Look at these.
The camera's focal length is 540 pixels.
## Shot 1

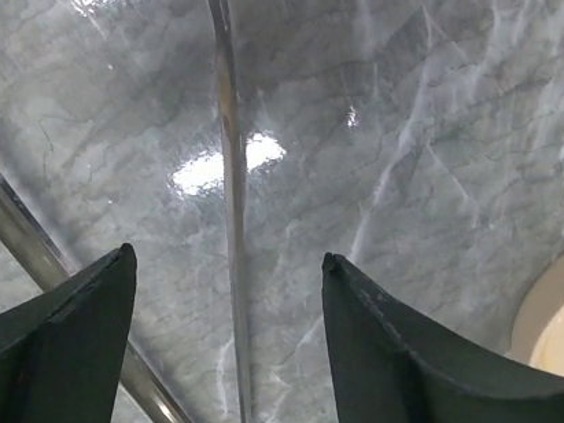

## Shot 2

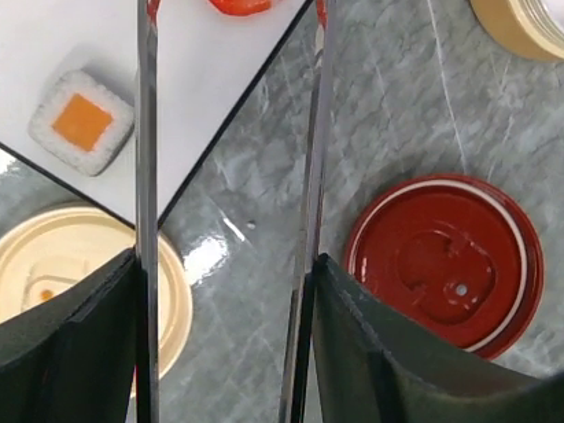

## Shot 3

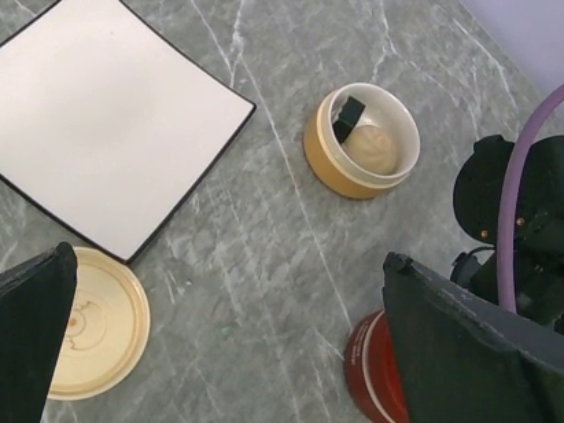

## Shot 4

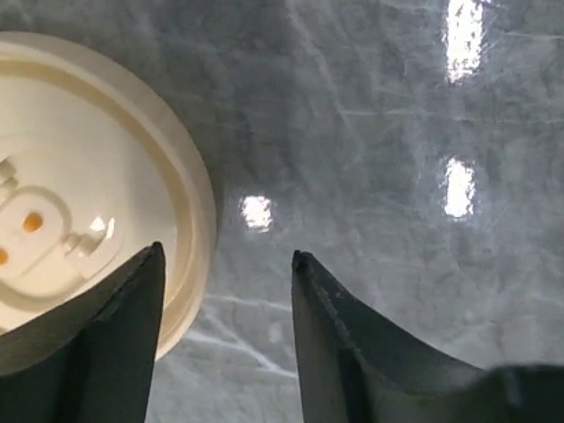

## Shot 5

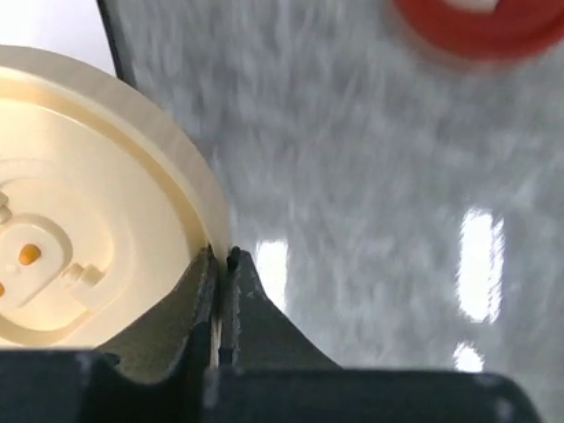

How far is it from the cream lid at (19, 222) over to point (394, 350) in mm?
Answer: ~286 mm
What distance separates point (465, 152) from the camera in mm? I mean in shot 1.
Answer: ~189 mm
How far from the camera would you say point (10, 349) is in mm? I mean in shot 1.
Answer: ~77 mm
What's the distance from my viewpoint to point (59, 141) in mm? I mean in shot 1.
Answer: ~184 mm
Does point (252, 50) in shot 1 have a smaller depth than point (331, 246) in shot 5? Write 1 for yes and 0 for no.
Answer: 1
